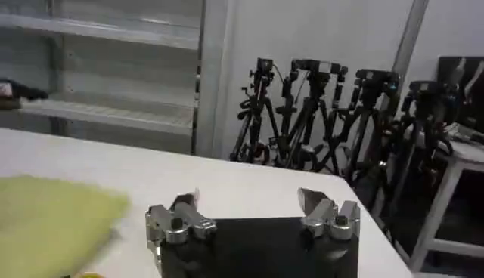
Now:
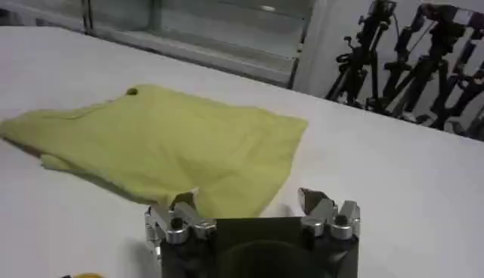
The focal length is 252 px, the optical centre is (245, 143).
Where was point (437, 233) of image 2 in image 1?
out of view
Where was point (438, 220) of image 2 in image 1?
out of view
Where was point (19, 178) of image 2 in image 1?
out of view
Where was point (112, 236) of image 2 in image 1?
out of view
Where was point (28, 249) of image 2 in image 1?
out of view
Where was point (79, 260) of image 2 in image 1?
out of view
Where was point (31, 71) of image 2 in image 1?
out of view
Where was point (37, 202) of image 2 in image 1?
out of view
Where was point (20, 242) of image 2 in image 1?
out of view
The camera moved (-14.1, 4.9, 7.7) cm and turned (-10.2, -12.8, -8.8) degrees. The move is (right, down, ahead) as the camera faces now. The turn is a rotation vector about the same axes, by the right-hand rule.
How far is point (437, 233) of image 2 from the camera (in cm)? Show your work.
Same point in image 1: out of view, so can't triangulate
Depth ≈ 22.9 cm
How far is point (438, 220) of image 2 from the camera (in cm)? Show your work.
Same point in image 1: out of view, so can't triangulate
Depth ≈ 24.5 cm
